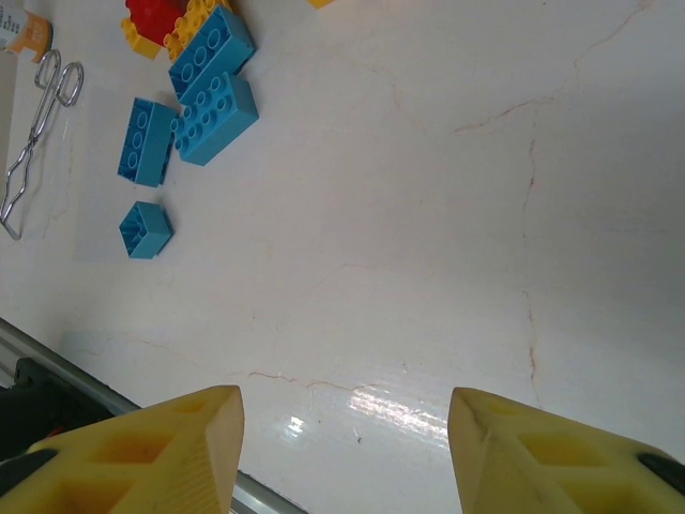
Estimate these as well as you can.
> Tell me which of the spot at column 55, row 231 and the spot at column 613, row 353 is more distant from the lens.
The spot at column 55, row 231.
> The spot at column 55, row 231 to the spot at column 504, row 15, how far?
Approximately 0.484 m.
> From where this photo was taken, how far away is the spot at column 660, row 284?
Approximately 0.152 m.
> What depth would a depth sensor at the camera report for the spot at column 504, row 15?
Approximately 0.189 m.
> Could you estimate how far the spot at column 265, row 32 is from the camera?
Approximately 0.281 m.
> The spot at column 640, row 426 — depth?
Approximately 0.153 m.
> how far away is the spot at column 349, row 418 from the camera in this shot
Approximately 0.226 m.
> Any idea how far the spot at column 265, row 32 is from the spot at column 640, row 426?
Approximately 0.295 m.
